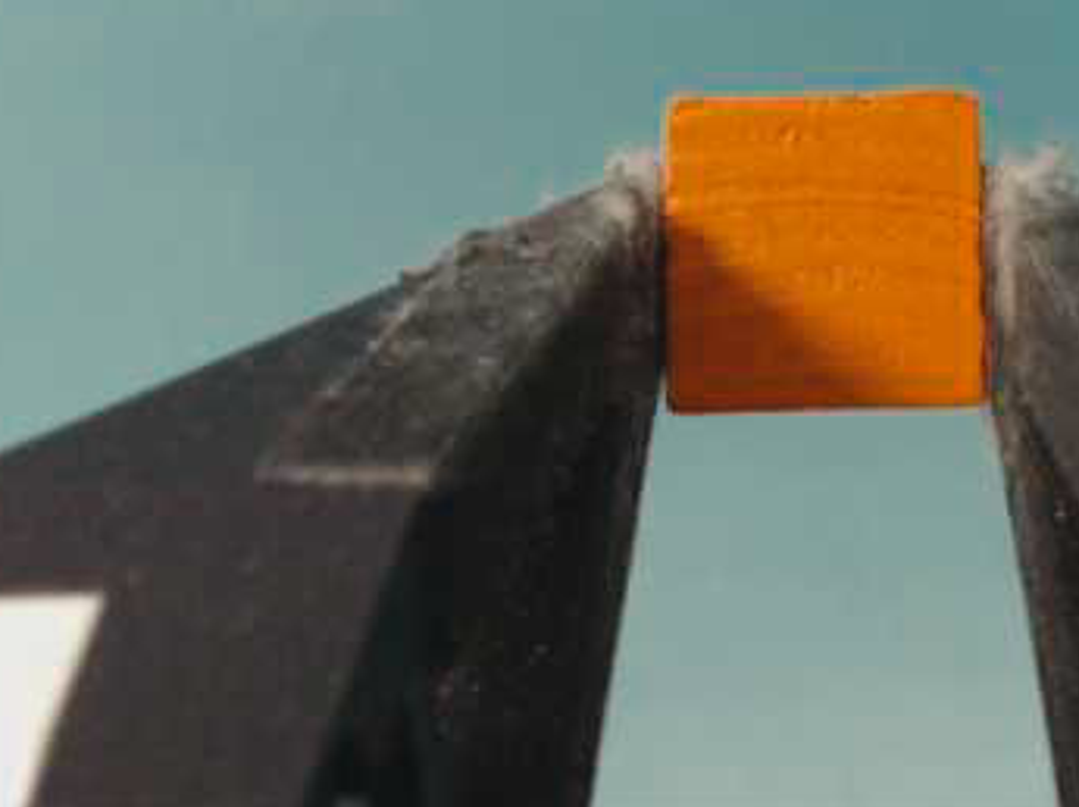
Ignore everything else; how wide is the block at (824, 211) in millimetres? 21 millimeters
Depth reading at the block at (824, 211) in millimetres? 137 millimeters
